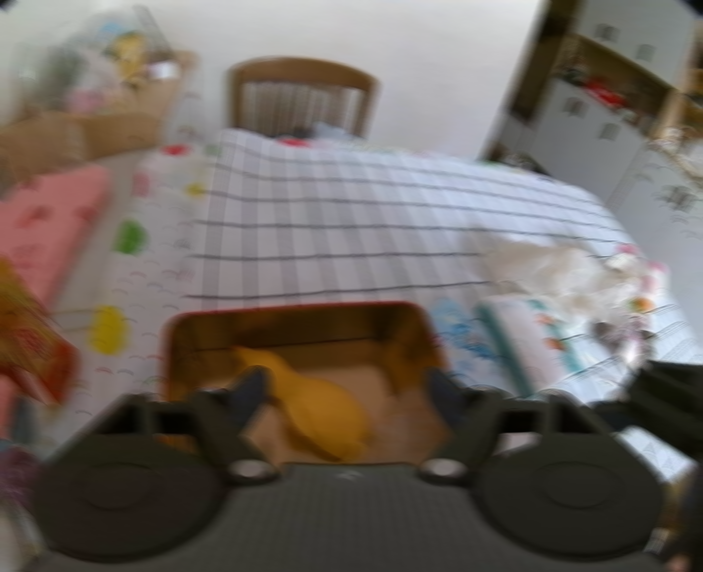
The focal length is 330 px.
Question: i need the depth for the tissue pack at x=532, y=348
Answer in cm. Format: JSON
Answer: {"result_cm": 28.7}

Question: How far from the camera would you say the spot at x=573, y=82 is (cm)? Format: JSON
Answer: {"result_cm": 171.7}

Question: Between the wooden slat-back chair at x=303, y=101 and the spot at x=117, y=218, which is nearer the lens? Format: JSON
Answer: {"result": "spot at x=117, y=218"}

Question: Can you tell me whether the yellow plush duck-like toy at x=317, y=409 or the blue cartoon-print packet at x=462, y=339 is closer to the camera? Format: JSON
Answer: {"result": "yellow plush duck-like toy"}

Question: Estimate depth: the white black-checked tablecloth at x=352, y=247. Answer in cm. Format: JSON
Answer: {"result_cm": 36.0}

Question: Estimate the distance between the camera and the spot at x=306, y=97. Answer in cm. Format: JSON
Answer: {"result_cm": 96.1}

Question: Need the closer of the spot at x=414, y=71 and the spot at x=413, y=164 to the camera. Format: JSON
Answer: {"result": "spot at x=413, y=164"}

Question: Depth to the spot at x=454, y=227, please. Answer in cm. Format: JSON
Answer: {"result_cm": 42.4}

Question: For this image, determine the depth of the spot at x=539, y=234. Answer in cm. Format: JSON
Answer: {"result_cm": 47.2}

